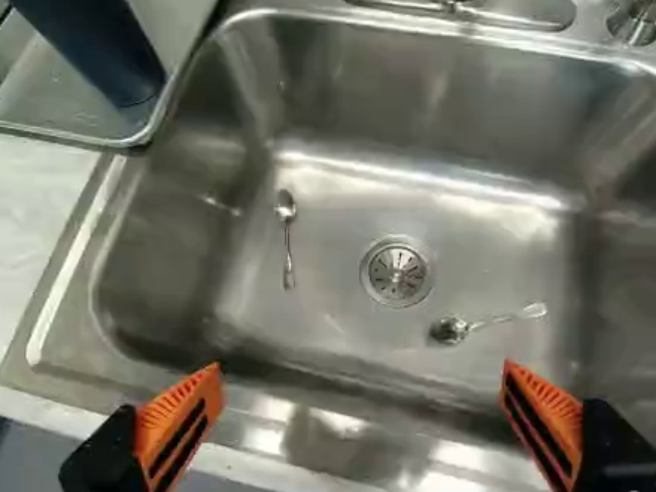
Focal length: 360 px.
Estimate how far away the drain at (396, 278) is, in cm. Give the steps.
Physical size ≈ 10.8 cm
Endpoints: (381, 242), (408, 305)
Size in the image = sqrt((408 - 381)^2 + (305 - 242)^2) = 69 px
Distance = focal length * physical size / size in the image = 360 * 10.8 / 69 = 56.3 cm
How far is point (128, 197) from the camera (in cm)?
34.8
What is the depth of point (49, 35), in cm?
28.7
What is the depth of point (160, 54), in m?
0.39
